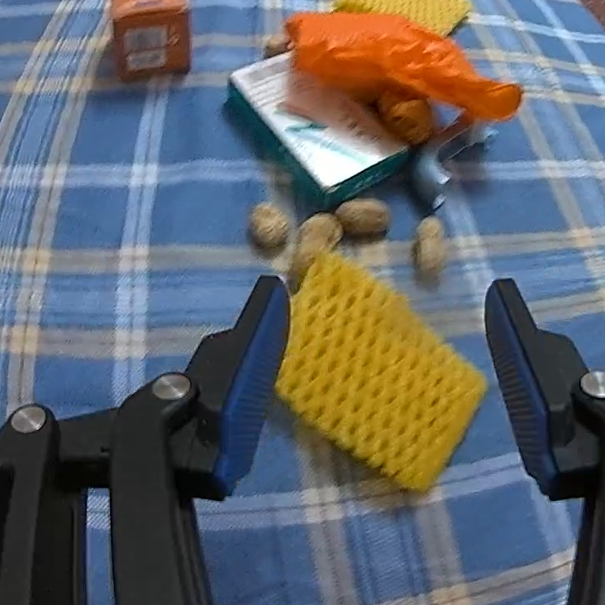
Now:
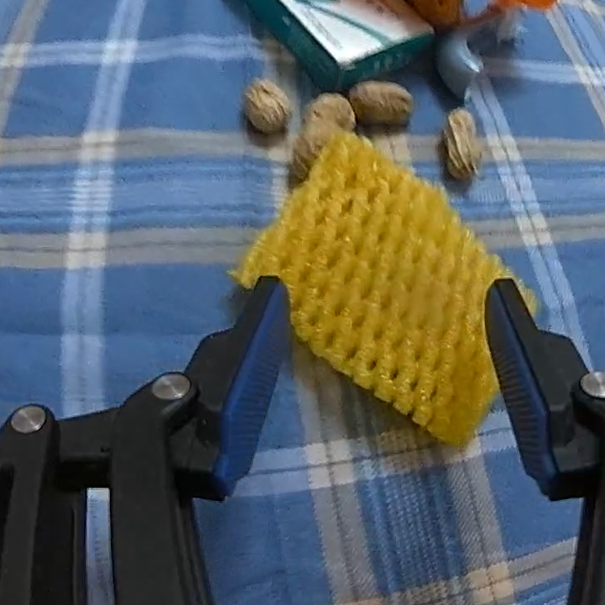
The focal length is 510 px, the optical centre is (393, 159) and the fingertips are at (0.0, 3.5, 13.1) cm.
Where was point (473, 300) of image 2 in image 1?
[430, 381]
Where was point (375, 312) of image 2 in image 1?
[353, 391]
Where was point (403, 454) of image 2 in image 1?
[379, 497]
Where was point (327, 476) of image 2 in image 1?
[320, 513]
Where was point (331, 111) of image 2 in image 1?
[320, 229]
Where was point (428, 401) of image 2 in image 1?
[395, 457]
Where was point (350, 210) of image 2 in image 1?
[333, 313]
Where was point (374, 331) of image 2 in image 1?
[353, 405]
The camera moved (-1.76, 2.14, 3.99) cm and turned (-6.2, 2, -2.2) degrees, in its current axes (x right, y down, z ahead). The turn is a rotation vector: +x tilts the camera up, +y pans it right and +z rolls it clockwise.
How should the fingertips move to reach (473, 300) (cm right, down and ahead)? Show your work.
Match in image 1: (430, 381)
Lens distortion: noticeable, but triangulation still works here
With the camera's turn undone = (430, 381) rotated by (6.2, -2, 2.2) degrees = (404, 319)
Parallax in x = 404 - 473 = -69 px
Pixels from centre = 404 - 393 = 11 px
Depth = (focal length * move right - pixels from centre * move ahead) / parallax = (510 * (-1.76) - 11 * 3.99) / (-69) = (-897.6 - 43.89) / (-69) = -941.49 / (-69) = 13.6 cm
Right of the camera ≈ 2.2 cm
Down from the camera ≈ 4.0 cm
Offset = (right, down, depth) - fingertips = (2.2, 4.0, 13.6) - (0.0, 3.5, 13.1) = (2.2, 0.5, 0.5) cm
Would the fingertips close on that exact spot? maybe
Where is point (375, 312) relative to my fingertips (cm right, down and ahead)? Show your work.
Match in image 1: (353, 391)
Lens distortion: too large to triangulate
Depth by eye ≈ 13.0 cm
Right of the camera = (x - centre x) * depth / focal length = (375 - 393) * 13.0 / 510 = -0.5 cm
Down from the camera = (y - centre y) * depth / focal length = (312 - 159) * 13.0 / 510 = 3.9 cm
Offset = (right, down, depth) - fingertips = (-0.5, 3.9, 13.0) - (0.0, 3.5, 13.1) = (-0.5, 0.4, -0.1) cm
Would the fingertips close on that exact spot? yes
